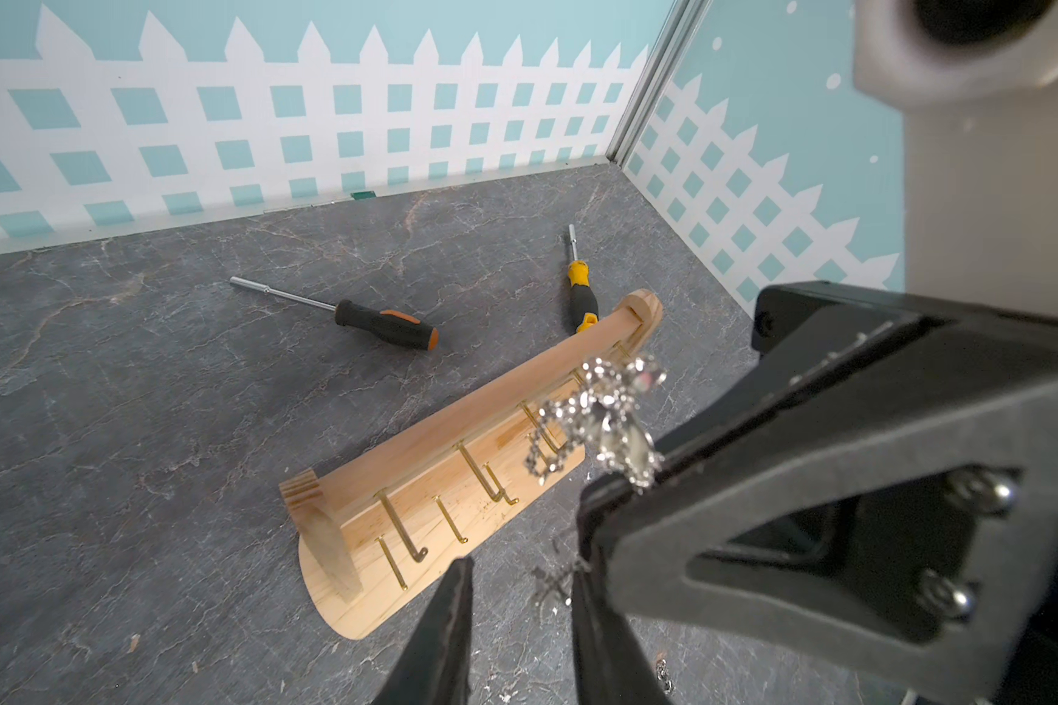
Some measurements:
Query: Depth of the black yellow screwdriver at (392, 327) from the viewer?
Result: 0.390m
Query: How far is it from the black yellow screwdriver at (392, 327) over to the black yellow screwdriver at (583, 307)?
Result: 0.221m
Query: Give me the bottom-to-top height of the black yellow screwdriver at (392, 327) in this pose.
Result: 0.031m
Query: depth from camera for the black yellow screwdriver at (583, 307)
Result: 0.486m
